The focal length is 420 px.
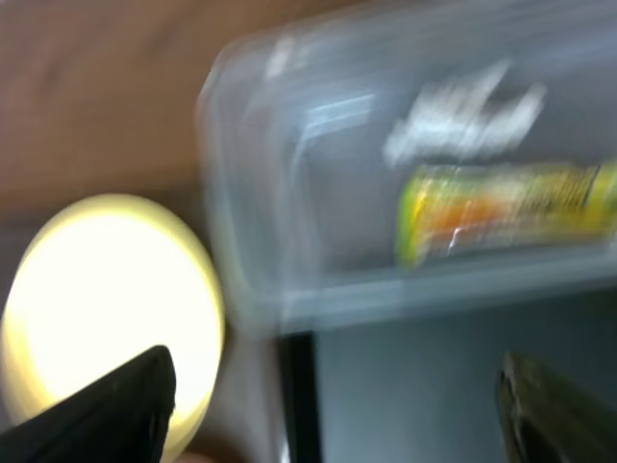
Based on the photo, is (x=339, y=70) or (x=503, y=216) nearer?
(x=503, y=216)

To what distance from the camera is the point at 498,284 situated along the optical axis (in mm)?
265

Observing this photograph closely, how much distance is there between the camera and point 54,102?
0.360 meters

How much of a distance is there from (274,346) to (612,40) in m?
0.299

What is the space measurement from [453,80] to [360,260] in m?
0.137

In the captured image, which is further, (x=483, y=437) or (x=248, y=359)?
(x=248, y=359)

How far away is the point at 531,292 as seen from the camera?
26.1cm

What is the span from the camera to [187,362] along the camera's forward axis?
31.2cm

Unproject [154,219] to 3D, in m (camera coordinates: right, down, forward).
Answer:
(-0.115, -0.009, 0.320)

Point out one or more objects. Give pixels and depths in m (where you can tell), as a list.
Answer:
- green-and-orange snack wrapper [514,210]: 0.237 m
- clear tub [260,257]

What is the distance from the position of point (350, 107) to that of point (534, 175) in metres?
0.129

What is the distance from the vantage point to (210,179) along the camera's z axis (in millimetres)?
321

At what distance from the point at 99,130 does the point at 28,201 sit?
89mm

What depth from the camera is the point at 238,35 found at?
31.8cm

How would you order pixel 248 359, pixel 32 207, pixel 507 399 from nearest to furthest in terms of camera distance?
pixel 507 399, pixel 248 359, pixel 32 207

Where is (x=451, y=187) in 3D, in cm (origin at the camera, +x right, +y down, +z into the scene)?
(8.8, -2.7, 25.0)

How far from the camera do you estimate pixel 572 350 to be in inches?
9.96

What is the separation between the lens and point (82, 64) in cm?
35.4
